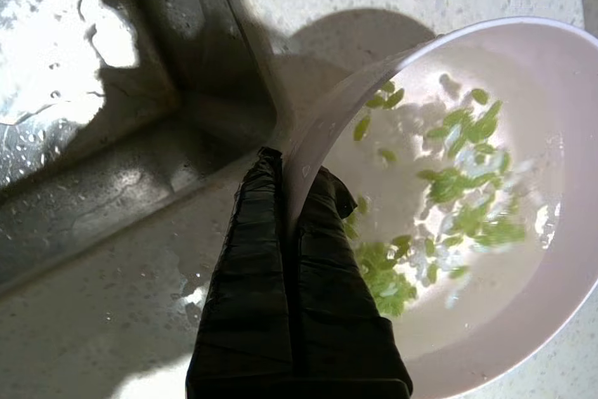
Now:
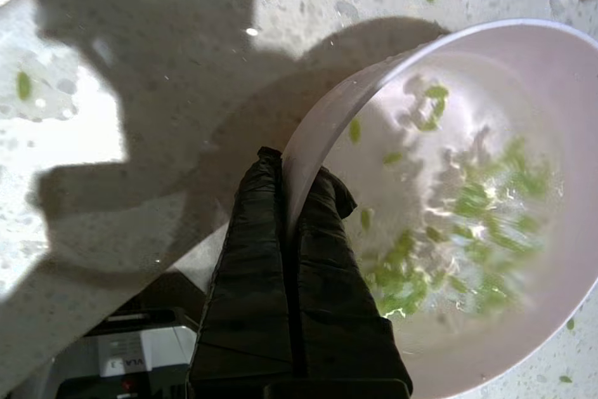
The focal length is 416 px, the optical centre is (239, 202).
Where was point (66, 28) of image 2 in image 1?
hidden
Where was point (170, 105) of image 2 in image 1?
hidden
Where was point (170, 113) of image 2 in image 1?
hidden
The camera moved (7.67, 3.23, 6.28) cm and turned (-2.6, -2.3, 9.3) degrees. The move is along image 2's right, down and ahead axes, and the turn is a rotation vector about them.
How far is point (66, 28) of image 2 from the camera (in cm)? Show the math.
Same point in image 1: hidden, so can't triangulate
Estimated depth: about 13.4 cm
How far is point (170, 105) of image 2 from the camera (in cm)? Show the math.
Same point in image 1: hidden, so can't triangulate
Estimated depth: about 15.2 cm
